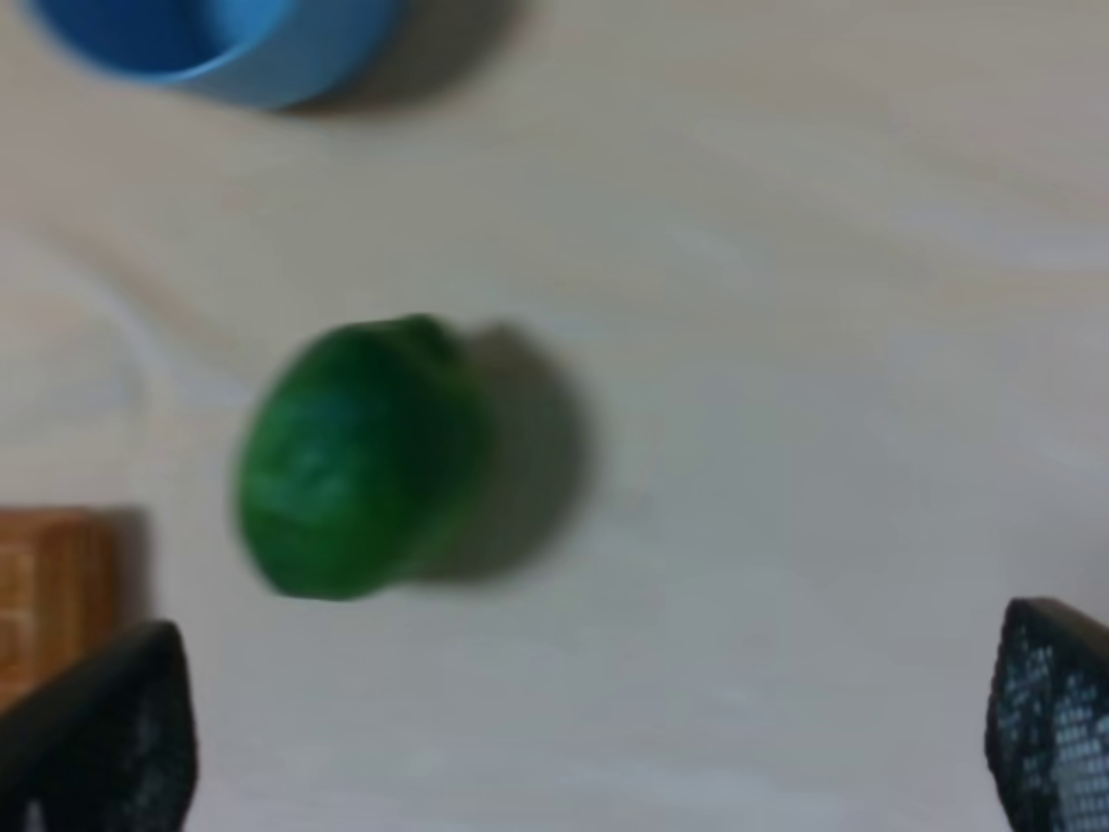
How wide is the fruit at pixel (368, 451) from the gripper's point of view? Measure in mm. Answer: 76 mm
